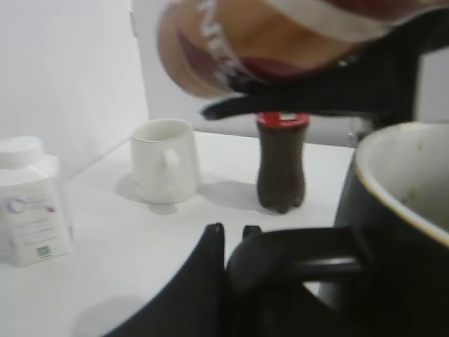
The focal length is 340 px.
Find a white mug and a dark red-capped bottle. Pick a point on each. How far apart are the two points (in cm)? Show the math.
White mug: pixel (164, 162), depth: about 42.8 cm
Dark red-capped bottle: pixel (281, 165), depth: about 40.7 cm
Gap across the image: about 14.2 cm
Depth gap = 42.8 - 40.7 = 2.1 cm
Distance = sqrt(gap across the image^2 + depth gap^2) = sqrt(14.2^2 + 2.1^2) = 14.4 cm
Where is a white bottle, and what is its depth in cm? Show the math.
Position in the image: (28, 204)
Opposite edges: (35, 137), (35, 262)
Span in pixels = 262 - 137 = 125 px
Physical span: about 13.0 cm
Distance = focal length * physical span / span in pixels = 340 * 13.0 / 125 = 35.4 cm
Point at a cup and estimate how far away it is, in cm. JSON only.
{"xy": [399, 225], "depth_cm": 6.5}
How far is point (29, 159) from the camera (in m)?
0.34
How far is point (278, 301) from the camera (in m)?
0.07
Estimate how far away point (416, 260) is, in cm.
6.3
